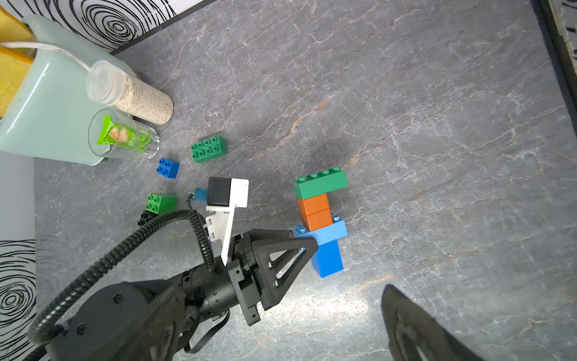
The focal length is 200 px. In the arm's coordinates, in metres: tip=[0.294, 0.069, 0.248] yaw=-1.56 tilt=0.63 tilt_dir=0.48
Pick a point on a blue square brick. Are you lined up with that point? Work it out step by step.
Blue square brick: at (329, 259)
Spot straight below the gripper: (331, 228)
Offset right in the image ≈ 0.004 m
Offset up in the image ≈ -0.028 m
Image right, in the arm's axes = (cos(yaw), sin(yaw)) = (cos(-1.56), sin(-1.56)) = (0.011, -1.000)
Image up, in the arm's axes = (-sin(yaw), cos(yaw)) = (1.000, 0.011)
Move = offset right × image right + offset up × image up = 0.004 × (0.011, -1.000) + (-0.028) × (1.000, 0.011) = (-0.028, -0.004) m
New position = tip + move = (0.294, 0.069) + (-0.028, -0.004) = (0.266, 0.065) m
Distance to move = √((-0.028)² + (-0.004)²) = 0.028 m
Lined up (within 0.02 m)? 0.028 ≥ 0.02, so no
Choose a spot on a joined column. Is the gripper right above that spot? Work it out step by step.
Joined column: at (321, 219)
Spot straight below the gripper: (331, 228)
Offset right in the image ≈ -0.005 m
Offset up in the image ≈ 0.020 m
Image right, in the arm's axes = (cos(yaw), sin(yaw)) = (cos(-1.56), sin(-1.56)) = (0.011, -1.000)
Image up, in the arm's axes = (-sin(yaw), cos(yaw)) = (1.000, 0.011)
Move = offset right × image right + offset up × image up = -0.005 × (0.011, -1.000) + 0.020 × (1.000, 0.011) = (0.020, 0.005) m
New position = tip + move = (0.294, 0.069) + (0.020, 0.005) = (0.314, 0.074) m
Distance to move = √(0.020² + 0.005²) = 0.021 m
Lined up (within 0.02 m)? 0.021 ≥ 0.02, so no
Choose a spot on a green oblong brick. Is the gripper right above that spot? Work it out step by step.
Green oblong brick: at (321, 186)
Spot straight below the gripper: (331, 228)
Offset right in the image ≈ -0.004 m
Offset up in the image ≈ 0.058 m
Image right, in the arm's axes = (cos(yaw), sin(yaw)) = (cos(-1.56), sin(-1.56)) = (0.011, -1.000)
Image up, in the arm's axes = (-sin(yaw), cos(yaw)) = (1.000, 0.011)
Move = offset right × image right + offset up × image up = -0.004 × (0.011, -1.000) + 0.058 × (1.000, 0.011) = (0.058, 0.005) m
New position = tip + move = (0.294, 0.069) + (0.058, 0.005) = (0.352, 0.074) m
Distance to move = √(0.058² + 0.005²) = 0.058 m
Lined up (within 0.02 m)? 0.058 ≥ 0.02, so no
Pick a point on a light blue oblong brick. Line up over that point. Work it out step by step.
Light blue oblong brick: at (333, 233)
Spot straight below the gripper: (331, 228)
Offset right in the image ≈ 0.009 m
Offset up in the image ≈ 0.003 m
Image right, in the arm's axes = (cos(yaw), sin(yaw)) = (cos(-1.56), sin(-1.56)) = (0.011, -1.000)
Image up, in the arm's axes = (-sin(yaw), cos(yaw)) = (1.000, 0.011)
Move = offset right × image right + offset up × image up = 0.009 × (0.011, -1.000) + 0.003 × (1.000, 0.011) = (0.003, -0.009) m
New position = tip + move = (0.294, 0.069) + (0.003, -0.009) = (0.297, 0.060) m
Distance to move = √(0.003² + (-0.009)²) = 0.009 m
Lined up already (within 0.02 m)? 0.009 < 0.02, so yes
